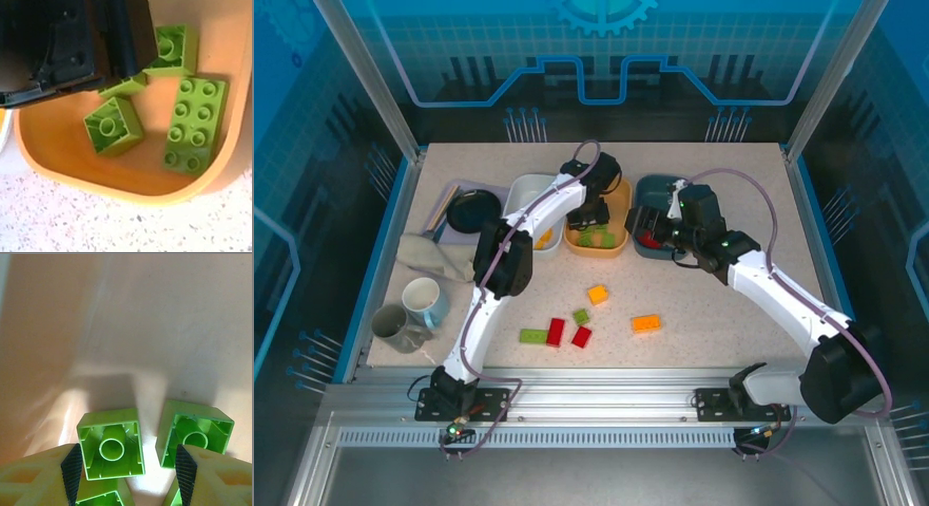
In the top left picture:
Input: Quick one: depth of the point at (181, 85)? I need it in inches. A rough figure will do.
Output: 12 inches
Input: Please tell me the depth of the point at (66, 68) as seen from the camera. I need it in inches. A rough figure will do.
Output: 8 inches
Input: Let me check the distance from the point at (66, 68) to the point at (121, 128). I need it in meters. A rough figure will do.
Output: 0.11 meters
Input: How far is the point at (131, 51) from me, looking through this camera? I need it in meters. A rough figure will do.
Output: 0.23 meters
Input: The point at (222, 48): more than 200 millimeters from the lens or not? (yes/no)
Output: yes
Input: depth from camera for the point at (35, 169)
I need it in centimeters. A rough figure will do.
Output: 29 centimeters
